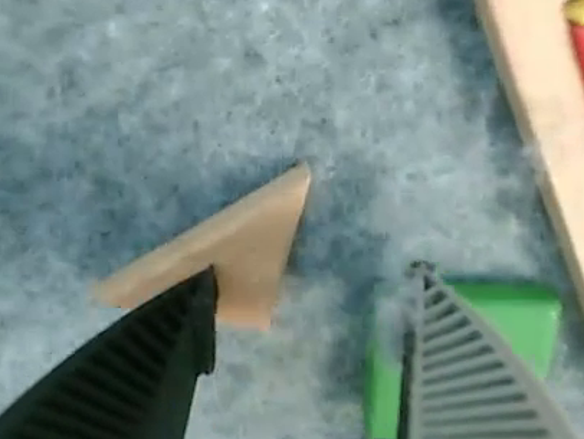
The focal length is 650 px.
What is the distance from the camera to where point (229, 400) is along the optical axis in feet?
0.48

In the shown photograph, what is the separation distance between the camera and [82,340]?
5.32 inches

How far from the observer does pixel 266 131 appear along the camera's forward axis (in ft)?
0.37

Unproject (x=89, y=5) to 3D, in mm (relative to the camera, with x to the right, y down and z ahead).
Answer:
(-32, -34, 99)

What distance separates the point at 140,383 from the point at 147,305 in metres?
0.02

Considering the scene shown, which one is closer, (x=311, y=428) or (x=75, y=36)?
(x=75, y=36)

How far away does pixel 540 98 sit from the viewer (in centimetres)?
10.5

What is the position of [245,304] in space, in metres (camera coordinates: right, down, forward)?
(-0.009, 0.017, 0.128)

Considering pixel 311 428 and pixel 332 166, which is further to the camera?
pixel 311 428

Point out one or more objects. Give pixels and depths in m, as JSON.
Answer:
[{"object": "tan triangle", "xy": [236, 252], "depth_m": 0.121}, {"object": "green square", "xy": [517, 314], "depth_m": 0.130}]

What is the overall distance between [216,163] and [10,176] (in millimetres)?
37

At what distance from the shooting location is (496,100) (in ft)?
0.37

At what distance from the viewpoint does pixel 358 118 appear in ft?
0.37

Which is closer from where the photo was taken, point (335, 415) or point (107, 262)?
point (107, 262)

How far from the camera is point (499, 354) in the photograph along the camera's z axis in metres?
0.10

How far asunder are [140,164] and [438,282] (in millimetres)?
57

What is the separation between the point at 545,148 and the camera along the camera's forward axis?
0.11 meters

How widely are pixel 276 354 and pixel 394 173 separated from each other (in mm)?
49
